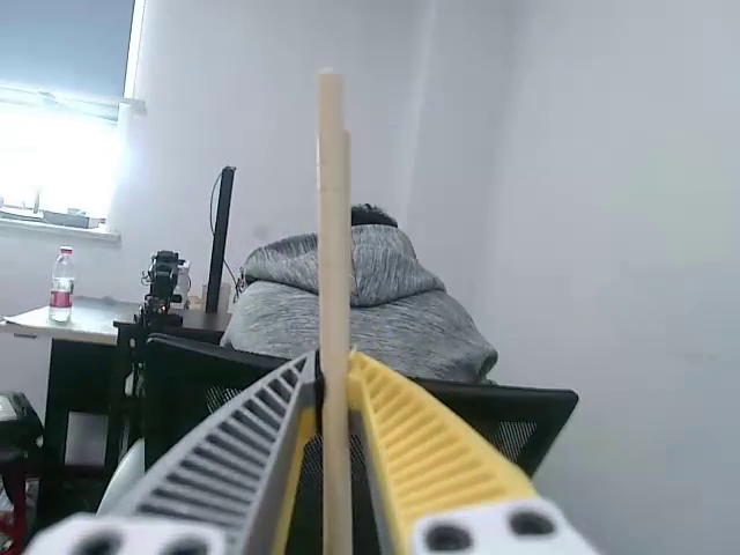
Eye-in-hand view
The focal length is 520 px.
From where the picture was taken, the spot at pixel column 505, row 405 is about 55.4 cm away.
